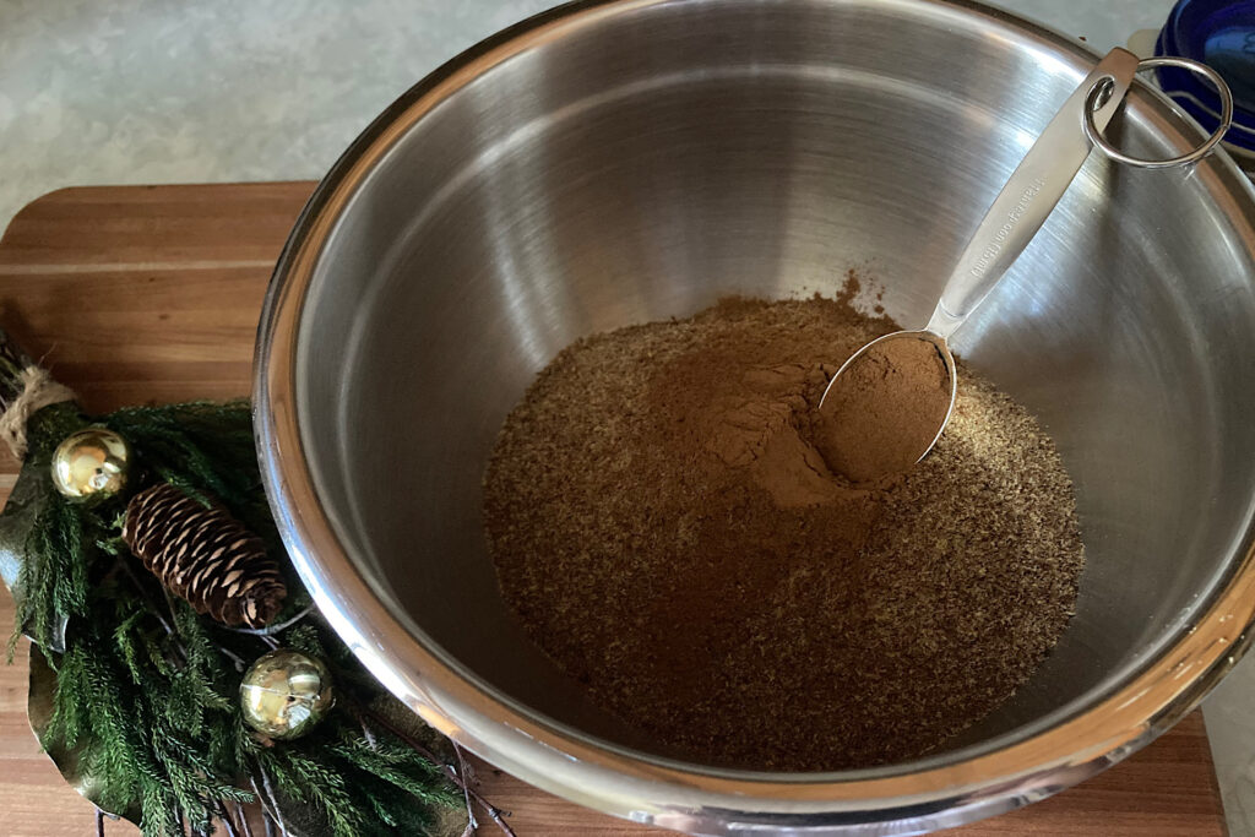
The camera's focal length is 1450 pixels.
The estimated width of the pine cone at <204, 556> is 3.2 cm.
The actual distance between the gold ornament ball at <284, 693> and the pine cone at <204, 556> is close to 5.6 cm.
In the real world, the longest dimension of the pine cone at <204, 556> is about 6.1 cm.
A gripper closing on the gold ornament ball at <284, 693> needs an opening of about 3.0 cm.
